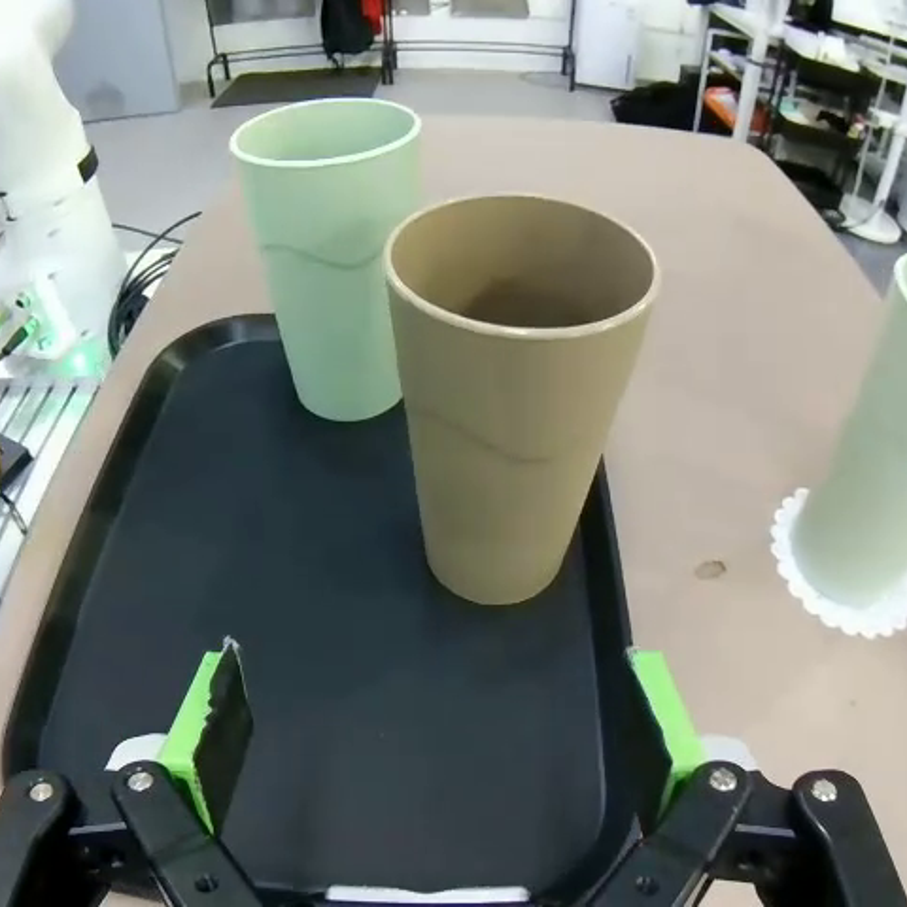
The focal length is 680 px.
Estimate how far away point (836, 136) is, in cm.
200.8
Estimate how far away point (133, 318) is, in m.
0.641
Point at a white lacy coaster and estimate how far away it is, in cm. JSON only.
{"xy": [890, 615], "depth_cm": 28.5}
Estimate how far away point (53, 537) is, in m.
0.326
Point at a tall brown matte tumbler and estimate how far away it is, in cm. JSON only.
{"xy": [520, 293], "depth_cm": 25.6}
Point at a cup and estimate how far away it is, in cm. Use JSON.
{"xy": [327, 169], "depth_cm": 25.3}
